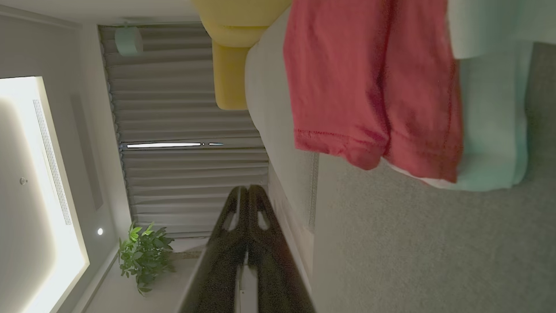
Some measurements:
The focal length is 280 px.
Prompt: Point column 365, row 140 or point column 483, row 251, which one's closer?
A) point column 365, row 140
B) point column 483, row 251
Response: B) point column 483, row 251

Prompt: The red folds located at column 370, row 56 or point column 153, row 214, which one's closer?
A) point column 153, row 214
B) the red folds located at column 370, row 56
Response: B) the red folds located at column 370, row 56

Prompt: Point column 161, row 300 or point column 322, row 128, which one's closer?
A) point column 161, row 300
B) point column 322, row 128
Response: B) point column 322, row 128

Prompt: What's the distance from my viewpoint to point column 478, row 153?
A) 12.7cm
B) 8.9cm
C) 6.2cm
D) 4.3cm
Response: A) 12.7cm

Prompt: Point column 545, row 100 — depth?
A) 11.7cm
B) 42.5cm
C) 22.3cm
Response: A) 11.7cm

Prompt: Using depth, how far is point column 365, row 140 from the red folds located at column 370, row 56?
A) 8.6cm
B) 4.7cm
Response: B) 4.7cm

